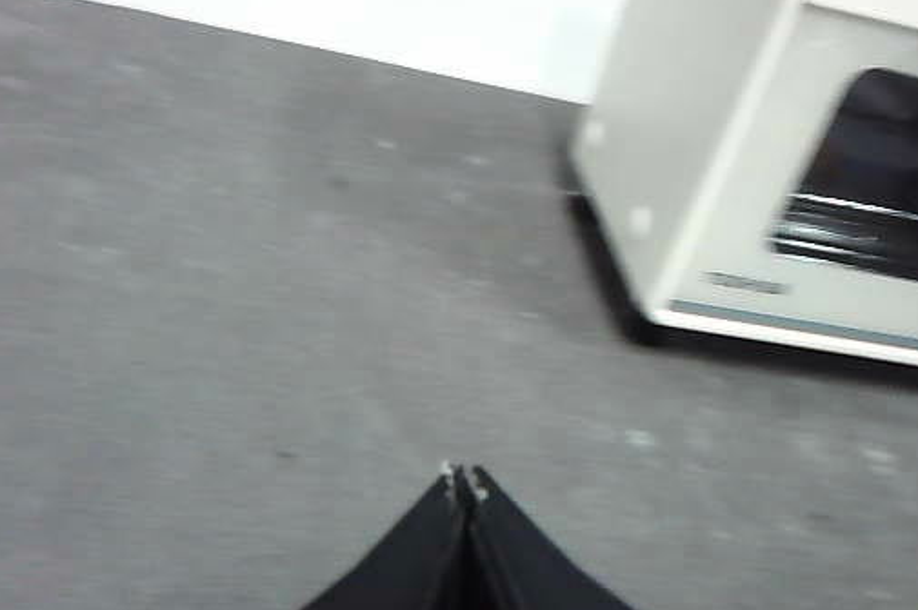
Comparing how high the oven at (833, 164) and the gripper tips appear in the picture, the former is higher.
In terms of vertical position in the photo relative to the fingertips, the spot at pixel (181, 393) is further up.
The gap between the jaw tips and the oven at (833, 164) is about 293 mm.
